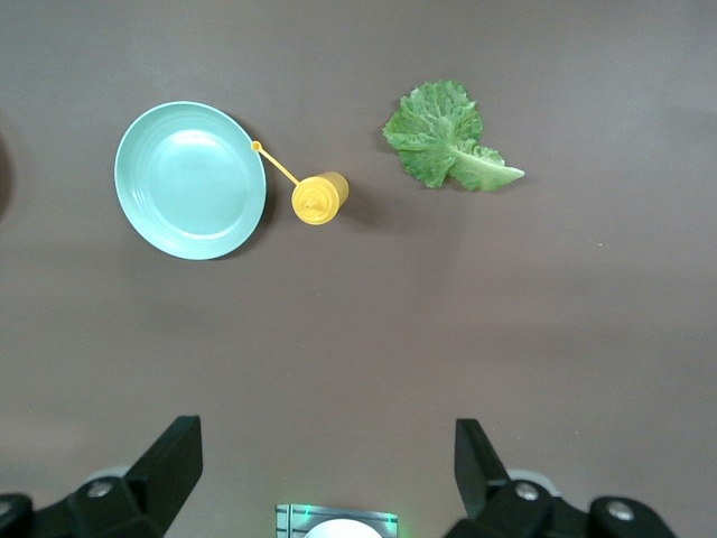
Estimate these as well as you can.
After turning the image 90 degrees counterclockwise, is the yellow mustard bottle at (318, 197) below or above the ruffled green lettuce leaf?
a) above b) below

b

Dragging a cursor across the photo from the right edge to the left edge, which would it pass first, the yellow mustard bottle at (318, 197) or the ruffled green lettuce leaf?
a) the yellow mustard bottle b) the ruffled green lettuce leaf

b

